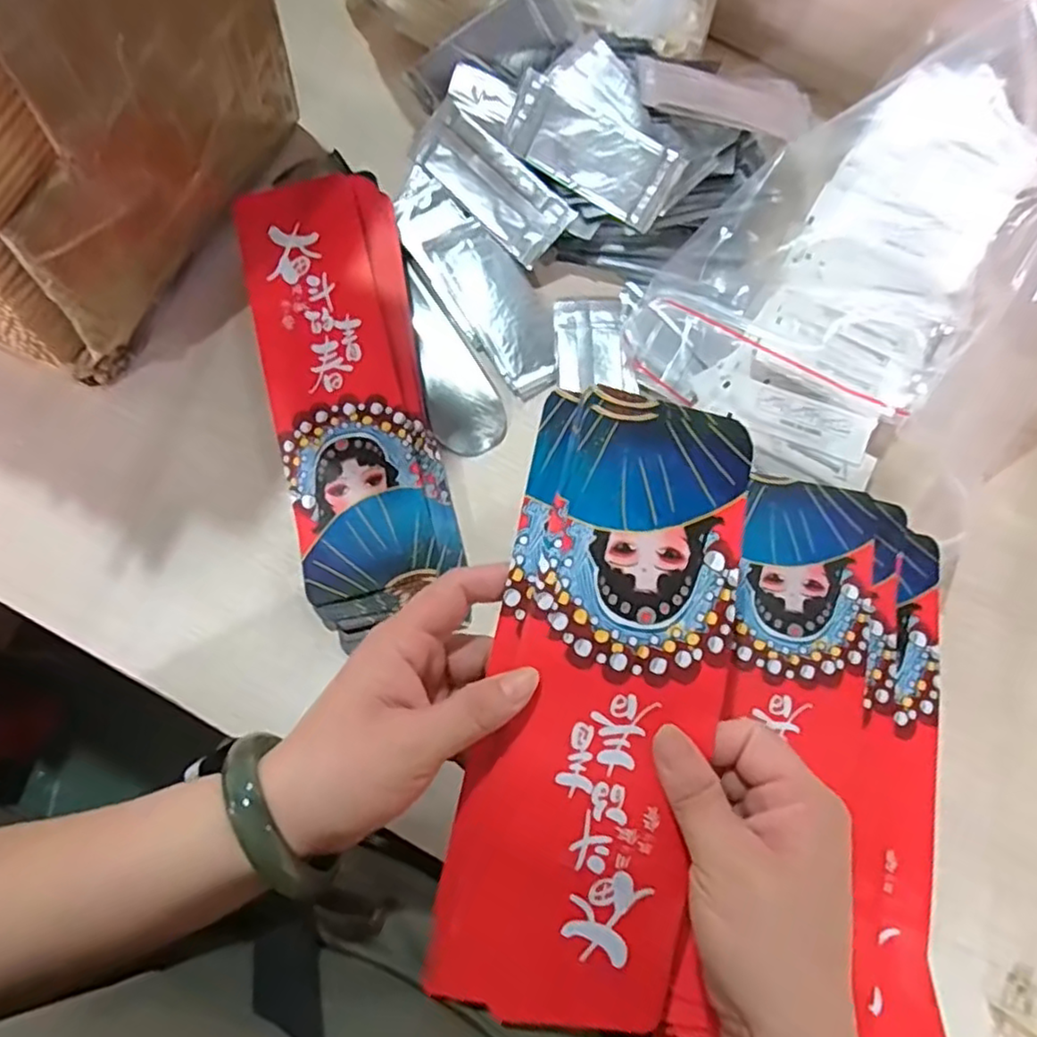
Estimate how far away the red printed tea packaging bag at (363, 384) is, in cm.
42.1
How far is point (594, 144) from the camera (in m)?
0.444
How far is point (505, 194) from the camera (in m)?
0.454
